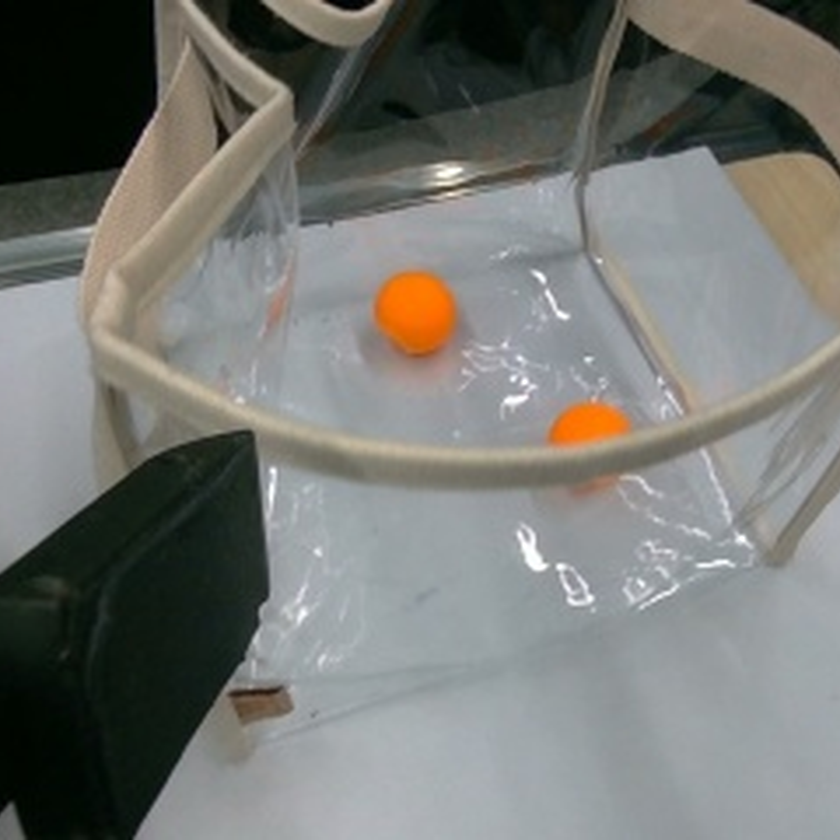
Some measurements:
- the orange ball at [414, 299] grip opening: 0.042 metres
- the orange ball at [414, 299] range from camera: 0.379 metres
